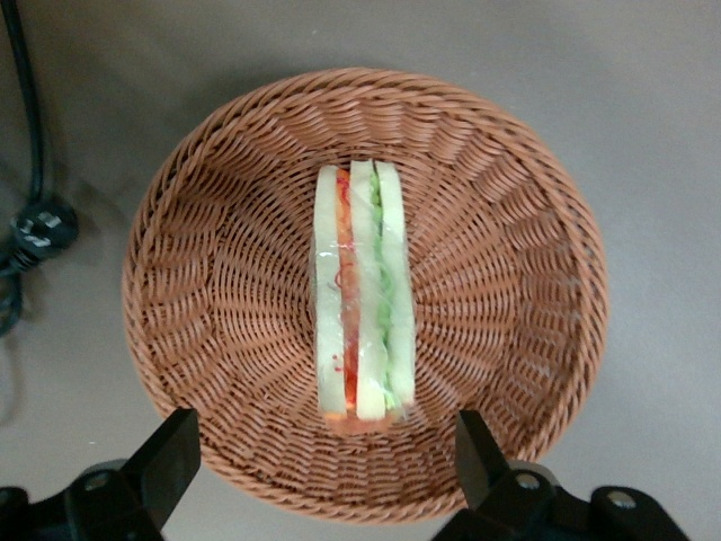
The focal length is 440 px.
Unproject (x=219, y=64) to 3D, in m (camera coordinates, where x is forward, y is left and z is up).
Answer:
(0.278, 0.092, 0.135)

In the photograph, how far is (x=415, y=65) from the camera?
0.273 m

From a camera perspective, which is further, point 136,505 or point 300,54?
point 300,54

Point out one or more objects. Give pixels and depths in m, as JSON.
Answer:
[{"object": "basket", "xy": [214, 259], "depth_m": 0.304}, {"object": "sandwich", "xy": [362, 299], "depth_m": 0.216}]

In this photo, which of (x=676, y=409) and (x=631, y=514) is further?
(x=676, y=409)

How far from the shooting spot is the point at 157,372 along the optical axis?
0.281 meters

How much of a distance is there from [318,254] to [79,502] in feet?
0.505

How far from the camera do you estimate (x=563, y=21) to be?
26.3 centimetres

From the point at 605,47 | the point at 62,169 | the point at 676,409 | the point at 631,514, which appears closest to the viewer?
the point at 631,514

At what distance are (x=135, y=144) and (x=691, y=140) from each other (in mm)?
364

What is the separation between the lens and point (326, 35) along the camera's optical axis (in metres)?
0.271

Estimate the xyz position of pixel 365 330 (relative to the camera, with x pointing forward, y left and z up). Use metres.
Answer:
(0.208, -0.001, -0.026)

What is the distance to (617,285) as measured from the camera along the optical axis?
1.004 ft

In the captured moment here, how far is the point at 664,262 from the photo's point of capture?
300 millimetres

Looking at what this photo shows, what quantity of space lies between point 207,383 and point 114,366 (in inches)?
3.63

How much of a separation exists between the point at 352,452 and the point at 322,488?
1.31 inches

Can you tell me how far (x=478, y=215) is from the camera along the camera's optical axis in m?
0.284

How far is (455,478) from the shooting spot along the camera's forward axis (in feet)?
0.989
